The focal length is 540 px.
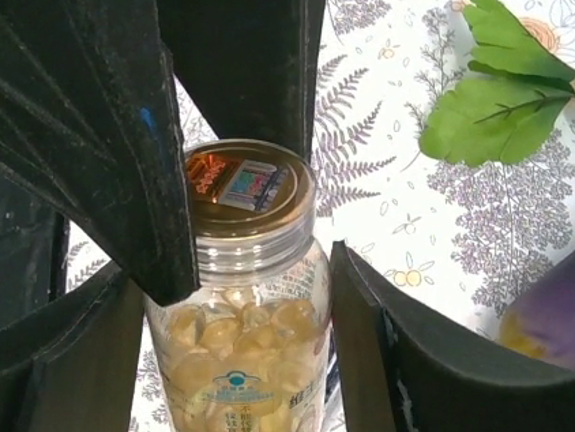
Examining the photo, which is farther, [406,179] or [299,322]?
[406,179]

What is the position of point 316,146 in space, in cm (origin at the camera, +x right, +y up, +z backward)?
(2.0, 4.8, -37.1)

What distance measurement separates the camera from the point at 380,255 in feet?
1.125

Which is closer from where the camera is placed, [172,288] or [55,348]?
[55,348]

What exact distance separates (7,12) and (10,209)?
1.117ft

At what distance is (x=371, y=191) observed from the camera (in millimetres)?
357

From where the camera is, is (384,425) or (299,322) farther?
(299,322)

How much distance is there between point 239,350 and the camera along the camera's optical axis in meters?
0.124

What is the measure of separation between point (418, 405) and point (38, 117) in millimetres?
78

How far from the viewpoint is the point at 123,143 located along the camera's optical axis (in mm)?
89

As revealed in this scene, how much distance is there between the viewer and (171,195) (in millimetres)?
96

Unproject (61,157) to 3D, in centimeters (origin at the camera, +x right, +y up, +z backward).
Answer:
(-4.4, 1.1, -10.1)

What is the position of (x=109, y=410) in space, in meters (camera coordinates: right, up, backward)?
(-0.035, -0.038, -0.103)

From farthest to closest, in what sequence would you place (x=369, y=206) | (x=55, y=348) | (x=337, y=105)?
(x=337, y=105), (x=369, y=206), (x=55, y=348)

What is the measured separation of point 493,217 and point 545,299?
0.073 m

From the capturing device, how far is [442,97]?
0.355 m

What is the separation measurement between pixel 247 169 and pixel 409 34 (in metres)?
0.305

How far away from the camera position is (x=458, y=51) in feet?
1.250

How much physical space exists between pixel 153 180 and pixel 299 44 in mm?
52

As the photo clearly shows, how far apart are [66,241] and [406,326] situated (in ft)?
1.090

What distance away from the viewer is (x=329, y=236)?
0.351m

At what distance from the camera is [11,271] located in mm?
371

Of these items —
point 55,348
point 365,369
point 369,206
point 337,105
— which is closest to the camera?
point 55,348
